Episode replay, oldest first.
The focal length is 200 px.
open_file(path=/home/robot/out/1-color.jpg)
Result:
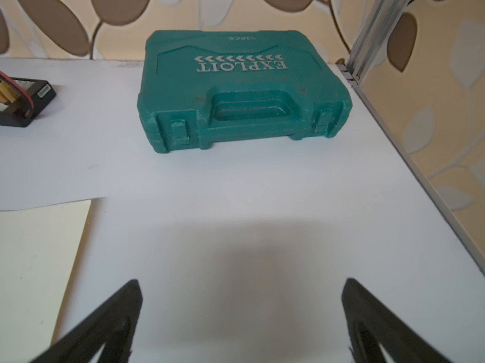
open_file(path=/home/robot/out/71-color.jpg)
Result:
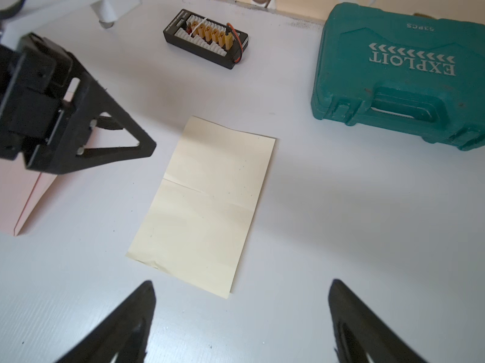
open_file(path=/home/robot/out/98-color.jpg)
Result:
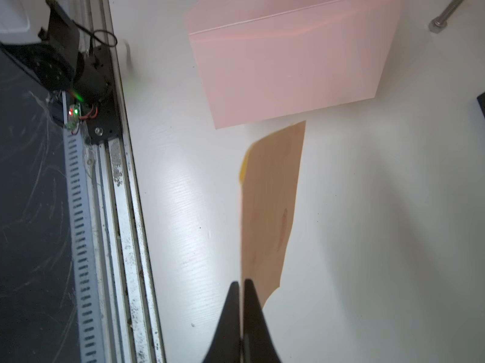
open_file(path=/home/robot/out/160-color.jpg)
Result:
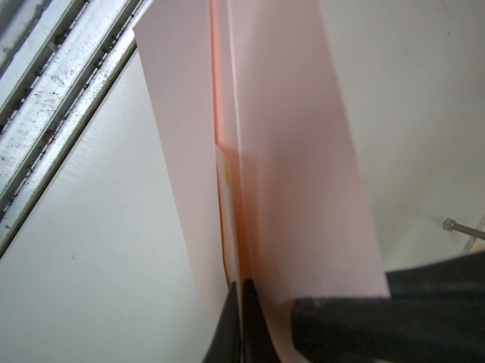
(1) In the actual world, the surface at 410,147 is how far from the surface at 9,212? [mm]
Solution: 518 mm
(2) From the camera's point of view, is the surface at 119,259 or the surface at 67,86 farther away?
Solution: the surface at 119,259
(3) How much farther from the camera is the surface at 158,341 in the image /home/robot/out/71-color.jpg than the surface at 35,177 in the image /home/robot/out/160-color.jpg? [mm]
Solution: 58 mm
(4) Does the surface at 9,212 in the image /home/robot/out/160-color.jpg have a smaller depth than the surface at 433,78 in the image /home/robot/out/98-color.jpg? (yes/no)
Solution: yes
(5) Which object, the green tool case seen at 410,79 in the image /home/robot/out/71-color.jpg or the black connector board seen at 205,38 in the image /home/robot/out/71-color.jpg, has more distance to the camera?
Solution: the black connector board
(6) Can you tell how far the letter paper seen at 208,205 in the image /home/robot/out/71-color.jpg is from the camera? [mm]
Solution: 285 mm
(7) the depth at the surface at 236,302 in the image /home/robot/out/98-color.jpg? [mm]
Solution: 79 mm
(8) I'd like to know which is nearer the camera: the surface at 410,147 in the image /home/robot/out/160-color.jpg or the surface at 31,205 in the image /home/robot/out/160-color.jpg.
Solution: the surface at 31,205 in the image /home/robot/out/160-color.jpg
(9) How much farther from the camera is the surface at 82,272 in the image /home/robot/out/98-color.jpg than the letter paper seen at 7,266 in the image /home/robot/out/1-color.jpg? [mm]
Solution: 179 mm
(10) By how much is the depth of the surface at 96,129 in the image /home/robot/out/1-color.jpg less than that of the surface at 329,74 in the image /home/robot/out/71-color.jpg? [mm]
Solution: 39 mm
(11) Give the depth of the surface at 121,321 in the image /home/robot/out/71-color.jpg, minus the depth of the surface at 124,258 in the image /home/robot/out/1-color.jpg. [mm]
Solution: -97 mm
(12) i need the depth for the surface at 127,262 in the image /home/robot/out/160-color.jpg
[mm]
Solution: 221 mm
